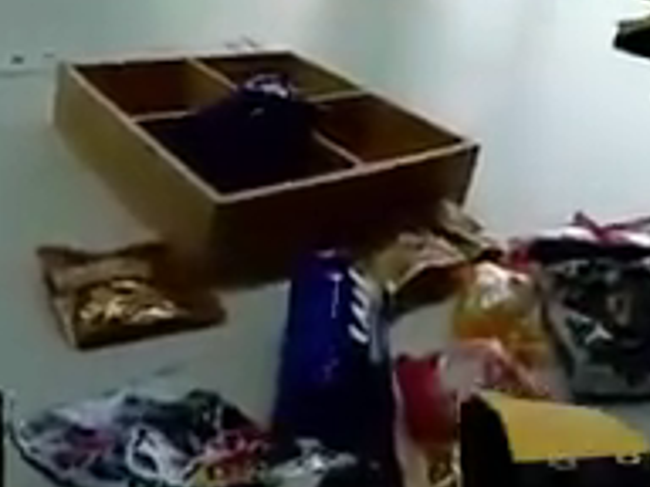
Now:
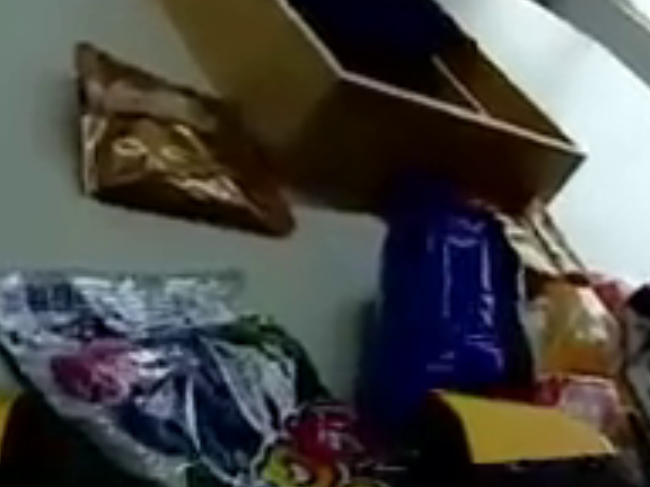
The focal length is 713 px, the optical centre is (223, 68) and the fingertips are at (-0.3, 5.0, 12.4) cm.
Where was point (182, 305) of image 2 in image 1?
[135, 400]
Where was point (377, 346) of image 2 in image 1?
[283, 380]
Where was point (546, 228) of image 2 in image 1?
[454, 221]
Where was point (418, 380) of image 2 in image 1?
[300, 393]
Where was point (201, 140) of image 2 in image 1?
[140, 283]
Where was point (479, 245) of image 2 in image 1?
[336, 288]
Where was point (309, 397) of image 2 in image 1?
[232, 426]
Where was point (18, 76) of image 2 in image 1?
out of view
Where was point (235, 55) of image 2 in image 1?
[152, 202]
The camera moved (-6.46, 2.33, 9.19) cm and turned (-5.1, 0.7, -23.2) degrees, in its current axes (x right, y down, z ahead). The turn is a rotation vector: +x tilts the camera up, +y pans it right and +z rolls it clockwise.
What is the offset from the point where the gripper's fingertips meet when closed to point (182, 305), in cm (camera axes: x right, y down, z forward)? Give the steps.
In image 1: (135, 400)
Lens distortion: too large to triangulate
Estimated depth ≈ 13.6 cm
Right of the camera ≈ -0.8 cm
Down from the camera ≈ 4.7 cm
Offset = (right, down, depth) - fingertips = (-0.8, 4.7, 13.6) - (-0.3, 5.0, 12.4) = (-0.5, -0.3, 1.2) cm
If I closed now, would that point be between the fingertips? maybe
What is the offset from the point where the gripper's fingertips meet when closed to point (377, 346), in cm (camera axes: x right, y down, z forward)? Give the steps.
In image 1: (283, 380)
Lens distortion: too large to triangulate
Estimated depth ≈ 16.8 cm
Right of the camera ≈ 3.9 cm
Down from the camera ≈ 7.0 cm
Offset = (right, down, depth) - fingertips = (3.9, 7.0, 16.8) - (-0.3, 5.0, 12.4) = (4.2, 2.0, 4.4) cm
If I closed now, would that point be between the fingertips? no
